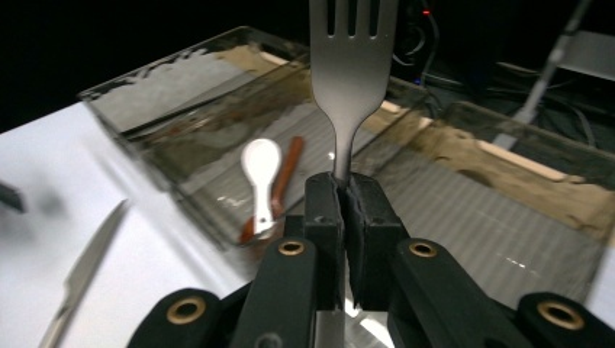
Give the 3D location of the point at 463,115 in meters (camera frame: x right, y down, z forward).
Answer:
(0.164, -0.062, 0.330)

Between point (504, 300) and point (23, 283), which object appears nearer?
point (504, 300)

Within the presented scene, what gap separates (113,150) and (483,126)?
1.498ft

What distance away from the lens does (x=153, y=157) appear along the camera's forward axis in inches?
12.83

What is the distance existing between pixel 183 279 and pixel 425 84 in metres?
1.688

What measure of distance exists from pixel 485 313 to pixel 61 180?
0.481 m

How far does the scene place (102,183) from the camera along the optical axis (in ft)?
1.258

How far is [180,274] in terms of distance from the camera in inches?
11.39

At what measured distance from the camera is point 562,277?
9.94 inches

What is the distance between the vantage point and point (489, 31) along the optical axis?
4.330 feet

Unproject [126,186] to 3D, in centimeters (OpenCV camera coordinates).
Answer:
(-21.6, 1.5, 37.6)

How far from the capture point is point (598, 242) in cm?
22.1

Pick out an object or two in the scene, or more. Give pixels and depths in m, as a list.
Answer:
- fork (353, 65): 0.092 m

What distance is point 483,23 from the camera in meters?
1.338

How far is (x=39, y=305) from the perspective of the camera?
0.918 ft

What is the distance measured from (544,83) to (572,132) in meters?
0.248

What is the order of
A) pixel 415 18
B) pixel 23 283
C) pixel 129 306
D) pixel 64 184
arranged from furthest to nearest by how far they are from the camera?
1. pixel 415 18
2. pixel 64 184
3. pixel 23 283
4. pixel 129 306

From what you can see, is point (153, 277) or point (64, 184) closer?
point (153, 277)
